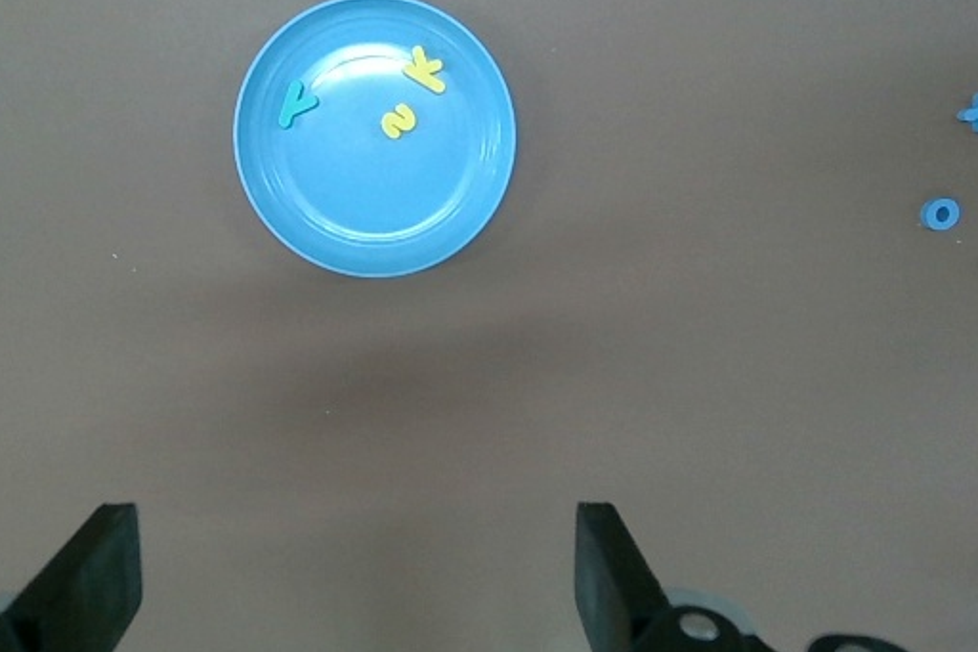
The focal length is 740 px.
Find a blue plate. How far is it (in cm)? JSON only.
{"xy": [363, 203], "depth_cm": 54.7}
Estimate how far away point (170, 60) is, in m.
0.53
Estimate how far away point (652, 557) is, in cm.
61.4
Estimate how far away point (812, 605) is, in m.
0.63
